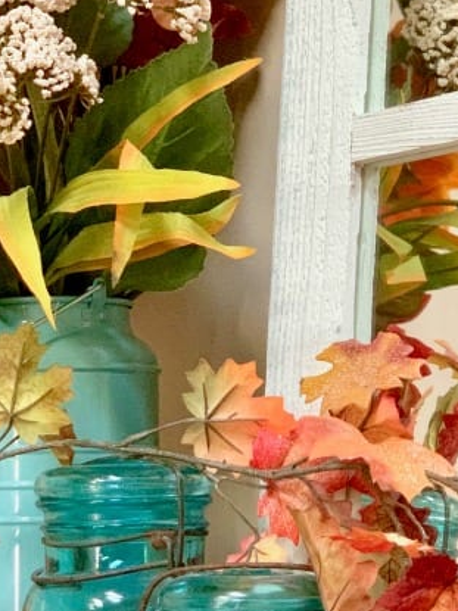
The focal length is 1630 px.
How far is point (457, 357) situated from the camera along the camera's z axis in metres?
0.79

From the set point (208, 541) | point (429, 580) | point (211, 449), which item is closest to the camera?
point (429, 580)

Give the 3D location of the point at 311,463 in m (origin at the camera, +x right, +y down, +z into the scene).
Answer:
(0.04, 0.07, 0.74)

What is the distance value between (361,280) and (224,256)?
0.17m

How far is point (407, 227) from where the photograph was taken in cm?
83

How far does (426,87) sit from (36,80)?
0.20 metres

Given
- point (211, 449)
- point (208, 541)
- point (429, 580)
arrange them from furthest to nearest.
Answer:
point (208, 541)
point (211, 449)
point (429, 580)

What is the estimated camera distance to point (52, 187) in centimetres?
90

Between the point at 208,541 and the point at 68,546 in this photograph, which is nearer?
the point at 68,546

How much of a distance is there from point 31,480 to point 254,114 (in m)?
0.27

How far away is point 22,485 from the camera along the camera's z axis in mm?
869

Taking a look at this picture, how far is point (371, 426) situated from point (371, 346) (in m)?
0.04

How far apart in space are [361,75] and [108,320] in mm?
193

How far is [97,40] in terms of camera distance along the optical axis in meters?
0.91

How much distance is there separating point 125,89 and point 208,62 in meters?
0.05

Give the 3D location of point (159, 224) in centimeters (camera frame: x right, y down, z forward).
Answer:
(-4, -4, 85)

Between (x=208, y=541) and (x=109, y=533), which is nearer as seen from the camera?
(x=109, y=533)

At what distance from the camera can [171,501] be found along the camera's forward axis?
80 cm

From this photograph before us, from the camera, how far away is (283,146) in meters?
0.90

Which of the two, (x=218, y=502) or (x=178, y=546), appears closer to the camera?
(x=178, y=546)

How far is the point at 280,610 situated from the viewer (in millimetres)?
713

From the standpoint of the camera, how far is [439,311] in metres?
0.81

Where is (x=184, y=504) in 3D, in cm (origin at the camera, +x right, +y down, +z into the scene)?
(-2, 10, 80)
